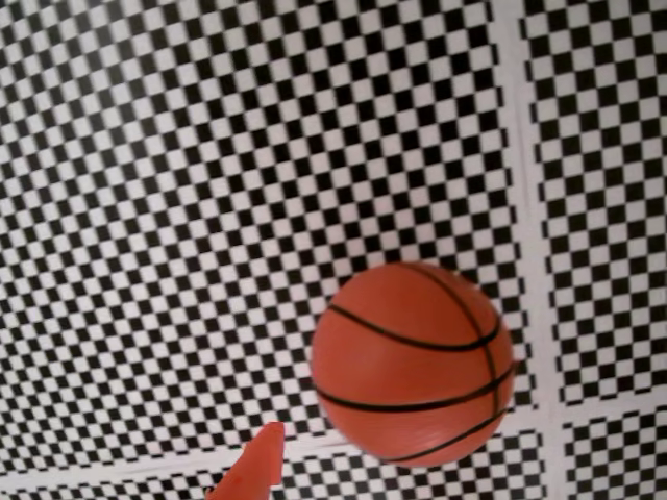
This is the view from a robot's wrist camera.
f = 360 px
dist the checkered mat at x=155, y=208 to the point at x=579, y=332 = 18.1 cm
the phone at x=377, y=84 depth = Not in this picture
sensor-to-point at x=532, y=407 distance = 15.6 cm
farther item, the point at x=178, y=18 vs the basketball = The point at x=178, y=18
